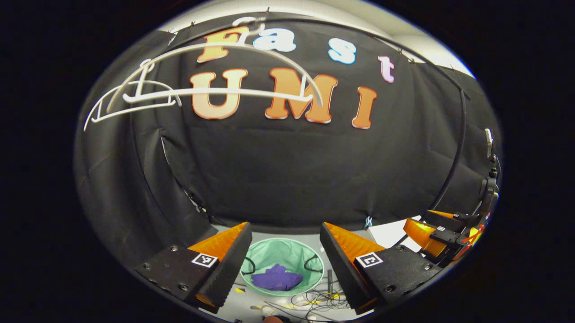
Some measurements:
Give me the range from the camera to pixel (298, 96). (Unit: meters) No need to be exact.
0.64
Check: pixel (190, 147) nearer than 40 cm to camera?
No
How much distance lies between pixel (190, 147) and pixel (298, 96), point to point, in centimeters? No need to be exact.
70
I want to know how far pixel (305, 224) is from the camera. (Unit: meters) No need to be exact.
1.06
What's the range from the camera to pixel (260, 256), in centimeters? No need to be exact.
57
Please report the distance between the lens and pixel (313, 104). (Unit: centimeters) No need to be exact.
67
